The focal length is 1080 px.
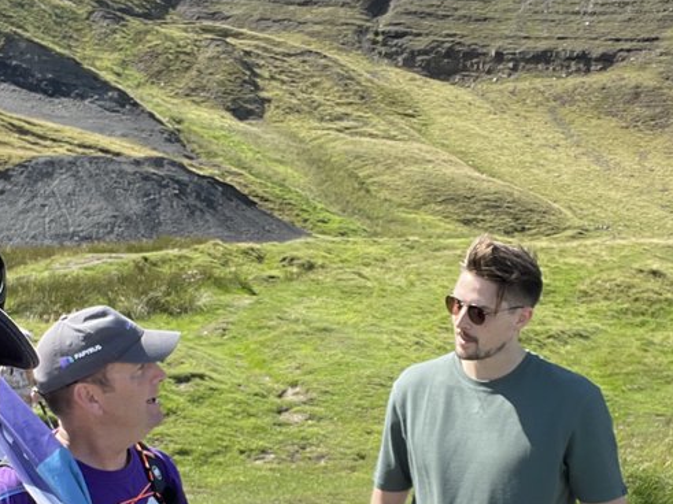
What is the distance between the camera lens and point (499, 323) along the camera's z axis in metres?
3.71

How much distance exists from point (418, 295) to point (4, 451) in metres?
17.9

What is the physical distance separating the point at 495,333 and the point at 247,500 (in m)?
7.20

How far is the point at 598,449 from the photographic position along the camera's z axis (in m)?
3.62

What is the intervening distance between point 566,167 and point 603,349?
58924mm

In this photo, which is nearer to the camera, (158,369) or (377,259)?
(158,369)

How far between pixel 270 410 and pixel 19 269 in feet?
36.0

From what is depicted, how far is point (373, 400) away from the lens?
1426 cm

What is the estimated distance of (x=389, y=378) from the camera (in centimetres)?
1521

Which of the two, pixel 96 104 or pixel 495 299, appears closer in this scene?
pixel 495 299

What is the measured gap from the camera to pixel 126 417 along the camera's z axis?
3231 millimetres

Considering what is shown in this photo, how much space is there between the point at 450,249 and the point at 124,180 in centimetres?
2159

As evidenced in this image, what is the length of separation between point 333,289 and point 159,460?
17.5m

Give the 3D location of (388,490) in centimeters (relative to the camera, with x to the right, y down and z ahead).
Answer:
(20, 92, 409)

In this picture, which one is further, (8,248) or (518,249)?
(8,248)

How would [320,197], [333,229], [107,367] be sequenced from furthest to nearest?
1. [320,197]
2. [333,229]
3. [107,367]

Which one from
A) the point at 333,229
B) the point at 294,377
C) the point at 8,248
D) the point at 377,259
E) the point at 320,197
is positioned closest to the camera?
the point at 294,377

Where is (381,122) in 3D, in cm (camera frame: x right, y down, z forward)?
(339, -937, 8045)

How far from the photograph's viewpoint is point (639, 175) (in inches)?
2910

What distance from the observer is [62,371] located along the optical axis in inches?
125

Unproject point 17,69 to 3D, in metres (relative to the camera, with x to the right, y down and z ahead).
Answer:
(-20.37, -11.53, 72.15)

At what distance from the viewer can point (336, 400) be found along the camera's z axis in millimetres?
14309

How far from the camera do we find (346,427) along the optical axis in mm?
13358
